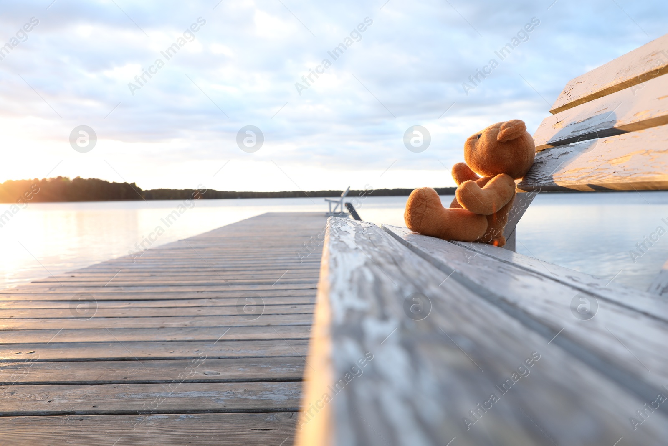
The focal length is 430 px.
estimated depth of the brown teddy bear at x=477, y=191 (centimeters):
53.3
